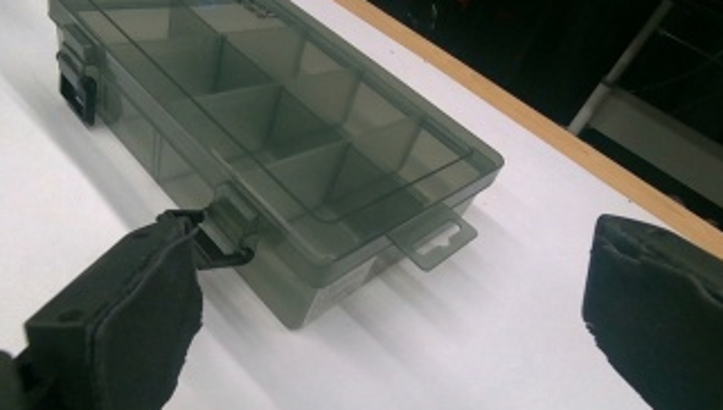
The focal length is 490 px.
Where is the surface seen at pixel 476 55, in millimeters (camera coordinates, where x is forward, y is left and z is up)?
(1891, -438, 574)

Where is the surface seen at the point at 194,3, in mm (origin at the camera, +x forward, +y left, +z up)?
(277, 95, 115)

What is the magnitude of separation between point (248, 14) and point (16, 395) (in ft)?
0.870

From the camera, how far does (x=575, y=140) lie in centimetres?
46.5

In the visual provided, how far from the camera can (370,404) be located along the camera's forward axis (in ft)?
0.582

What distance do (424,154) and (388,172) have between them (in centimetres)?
4.5

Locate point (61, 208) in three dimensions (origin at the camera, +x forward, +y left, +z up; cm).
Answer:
(19.4, 12.1, -0.1)

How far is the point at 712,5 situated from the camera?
3.045 ft

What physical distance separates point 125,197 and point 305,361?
0.106m

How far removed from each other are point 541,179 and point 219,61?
8.91 inches

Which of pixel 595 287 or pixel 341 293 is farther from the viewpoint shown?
pixel 341 293

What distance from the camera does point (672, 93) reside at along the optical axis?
153.6cm

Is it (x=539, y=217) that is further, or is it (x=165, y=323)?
(x=539, y=217)

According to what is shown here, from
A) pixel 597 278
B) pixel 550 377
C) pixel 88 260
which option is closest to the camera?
pixel 597 278

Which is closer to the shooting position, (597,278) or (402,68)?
(597,278)

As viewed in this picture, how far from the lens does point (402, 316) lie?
0.213 meters

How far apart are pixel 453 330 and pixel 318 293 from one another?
3.04 inches

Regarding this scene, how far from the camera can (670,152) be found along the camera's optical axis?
1.548 m

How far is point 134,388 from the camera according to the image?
0.068 m

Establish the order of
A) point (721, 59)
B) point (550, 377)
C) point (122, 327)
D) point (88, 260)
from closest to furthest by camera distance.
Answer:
point (122, 327)
point (88, 260)
point (550, 377)
point (721, 59)

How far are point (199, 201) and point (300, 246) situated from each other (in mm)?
59

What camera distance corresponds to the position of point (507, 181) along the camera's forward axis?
0.329 metres

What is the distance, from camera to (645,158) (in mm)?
1605
